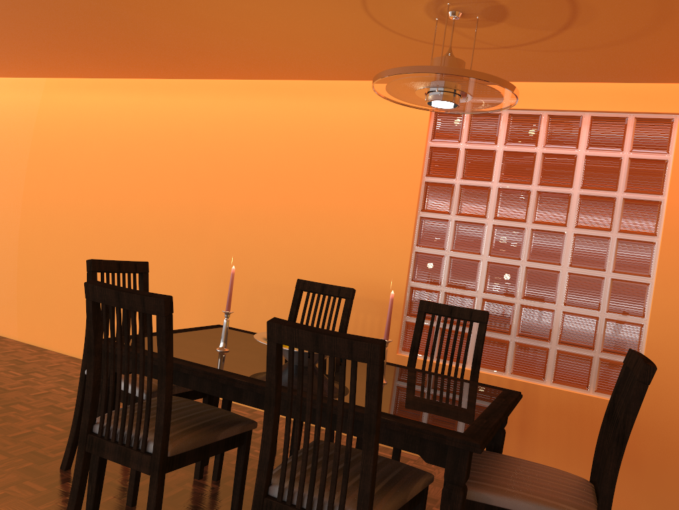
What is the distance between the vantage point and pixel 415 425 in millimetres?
1424

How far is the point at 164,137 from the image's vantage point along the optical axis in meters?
3.63

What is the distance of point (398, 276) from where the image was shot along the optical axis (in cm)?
296

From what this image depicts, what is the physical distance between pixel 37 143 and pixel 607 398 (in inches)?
153

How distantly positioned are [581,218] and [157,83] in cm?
261

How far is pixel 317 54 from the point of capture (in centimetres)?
234

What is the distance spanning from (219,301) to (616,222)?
212cm

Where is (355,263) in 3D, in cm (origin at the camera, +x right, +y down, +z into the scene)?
(8, 4, 306)

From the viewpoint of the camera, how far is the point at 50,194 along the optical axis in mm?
4026

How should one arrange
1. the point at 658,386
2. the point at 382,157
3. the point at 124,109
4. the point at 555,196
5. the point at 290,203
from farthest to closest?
the point at 124,109, the point at 290,203, the point at 382,157, the point at 555,196, the point at 658,386

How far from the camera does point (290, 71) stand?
2627 mm

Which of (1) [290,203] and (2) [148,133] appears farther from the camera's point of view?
(2) [148,133]

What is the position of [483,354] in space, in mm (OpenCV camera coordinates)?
(683, 469, 2783)

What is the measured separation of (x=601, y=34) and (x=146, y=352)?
168cm

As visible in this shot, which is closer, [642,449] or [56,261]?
[642,449]

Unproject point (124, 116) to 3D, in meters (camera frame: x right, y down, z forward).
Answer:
(-1.38, -0.89, 3.77)

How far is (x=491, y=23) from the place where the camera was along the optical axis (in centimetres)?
180

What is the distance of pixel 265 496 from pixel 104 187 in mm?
2958

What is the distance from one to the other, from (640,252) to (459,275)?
79 centimetres

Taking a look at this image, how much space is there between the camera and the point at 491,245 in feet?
9.14

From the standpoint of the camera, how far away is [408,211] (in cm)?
295

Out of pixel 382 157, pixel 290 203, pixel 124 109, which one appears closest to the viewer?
pixel 382 157

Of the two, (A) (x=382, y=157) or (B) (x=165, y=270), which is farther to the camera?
(B) (x=165, y=270)
